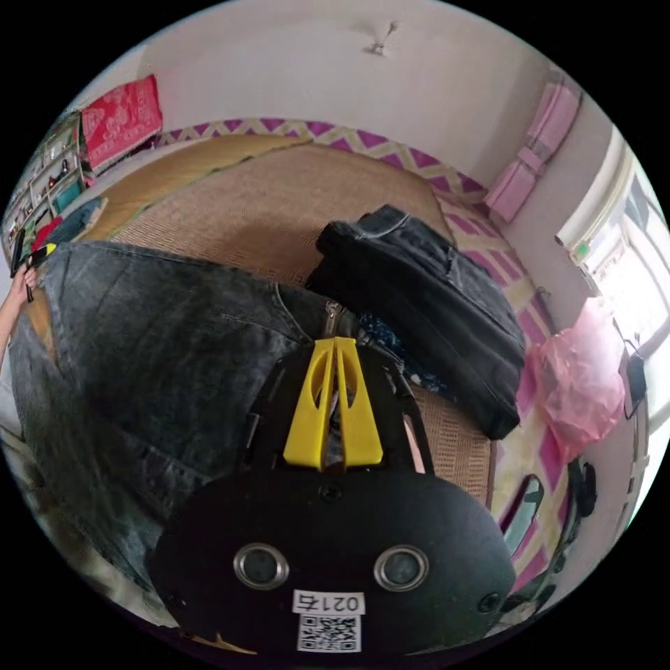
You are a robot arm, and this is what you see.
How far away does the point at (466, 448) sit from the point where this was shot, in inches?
13.8

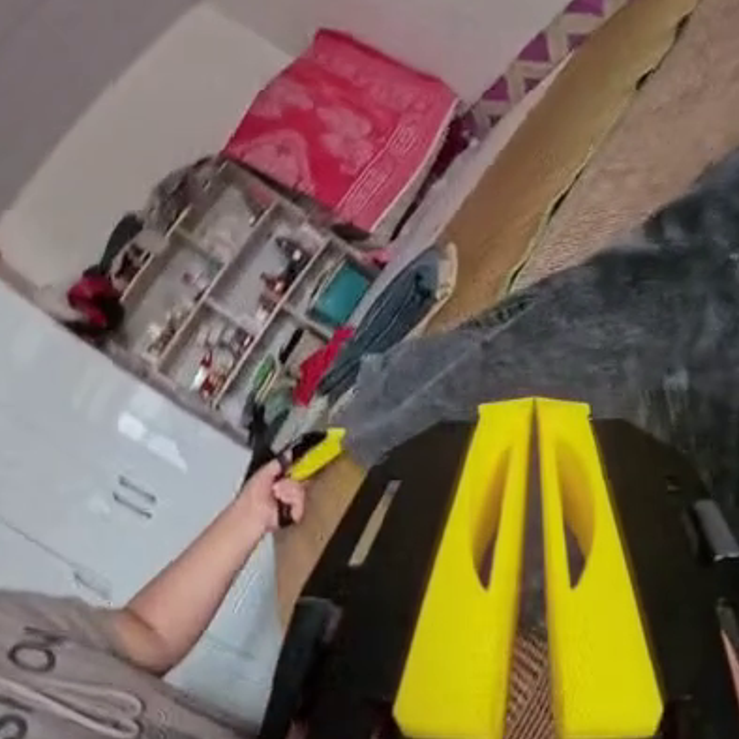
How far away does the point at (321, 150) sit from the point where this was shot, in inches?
170.1

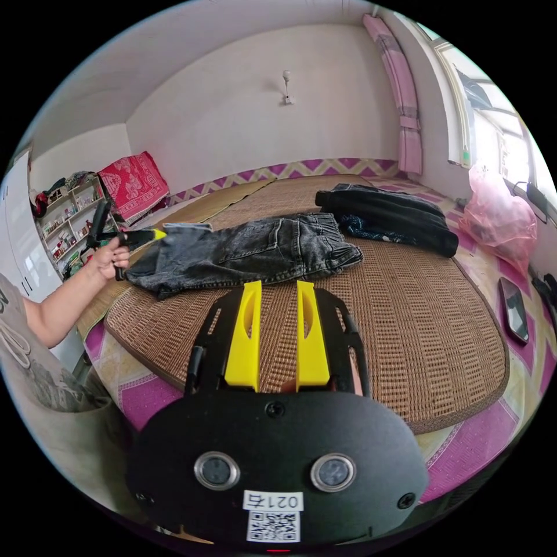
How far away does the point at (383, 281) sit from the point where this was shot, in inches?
18.0

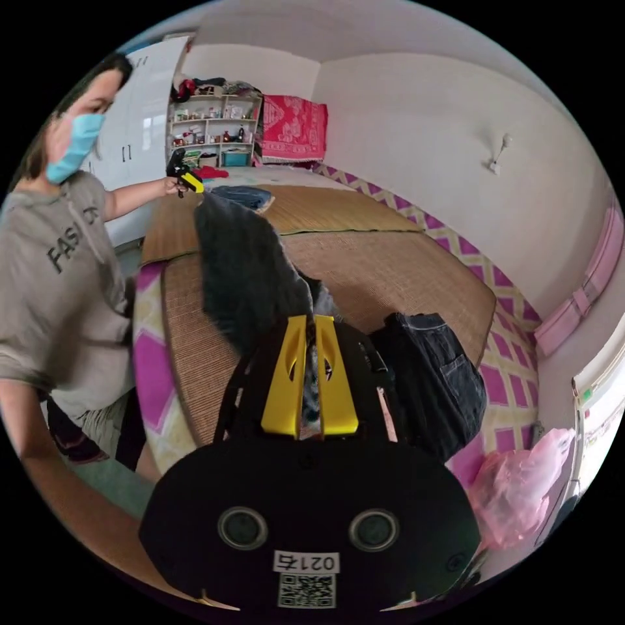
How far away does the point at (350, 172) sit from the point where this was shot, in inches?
115.5

